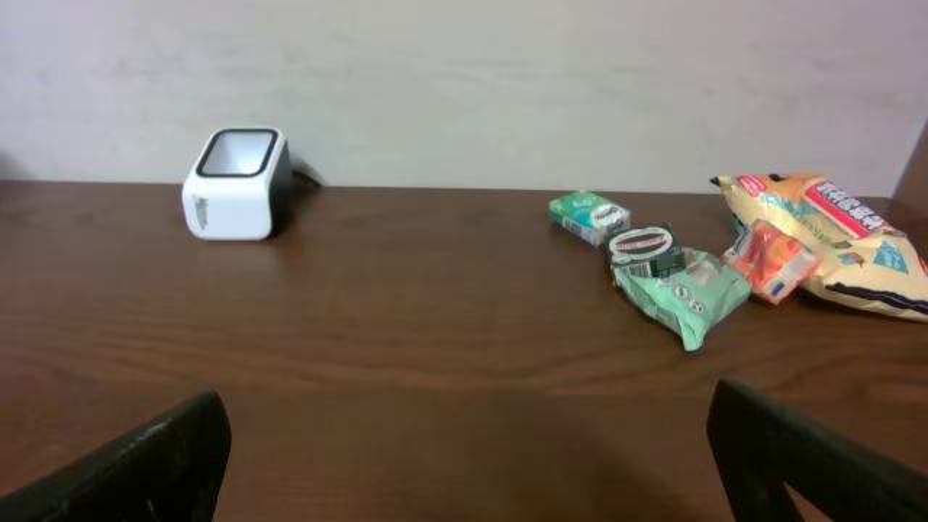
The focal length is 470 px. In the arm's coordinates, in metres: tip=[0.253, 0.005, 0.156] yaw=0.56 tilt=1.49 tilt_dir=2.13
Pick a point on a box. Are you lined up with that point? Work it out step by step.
Box: at (587, 215)
Where the gripper would land, going straight down: below the picture
Gap right in the picture ~ 0.136 m
Gap up in the picture ~ 0.401 m
Picture right, in the arm's axes = (cos(yaw), sin(yaw)) = (cos(0.56), sin(0.56)) = (0.847, 0.531)
Picture up, in the arm's axes = (-sin(yaw), cos(yaw)) = (-0.531, 0.847)
Move = gap right * picture right + gap up * picture up = 0.136 * (0.847, 0.531) + 0.401 * (-0.531, 0.847) = (-0.098, 0.412) m
Target = tip + move = (0.253, 0.005) + (-0.098, 0.412) = (0.155, 0.417) m
Distance to move = sqrt((-0.098)**2 + 0.412**2) = 0.423 m
Lined up (within 0.02 m)? 0.423 >= 0.02, so no
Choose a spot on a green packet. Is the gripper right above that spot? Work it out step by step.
Green packet: at (690, 297)
Where the gripper would land, going straight down: below the picture
Gap right in the picture ~ 0.182 m
Gap up in the picture ~ 0.245 m
Picture right, in the arm's axes = (cos(yaw), sin(yaw)) = (cos(0.56), sin(0.56)) = (0.847, 0.531)
Picture up, in the arm's axes = (-sin(yaw), cos(yaw)) = (-0.531, 0.847)
Move = gap right * picture right + gap up * picture up = 0.182 * (0.847, 0.531) + 0.245 * (-0.531, 0.847) = (0.024, 0.304) m
Target = tip + move = (0.253, 0.005) + (0.024, 0.304) = (0.277, 0.309) m
Distance to move = sqrt(0.024**2 + 0.304**2) = 0.305 m
Lined up (within 0.02 m)? 0.305 >= 0.02, so no
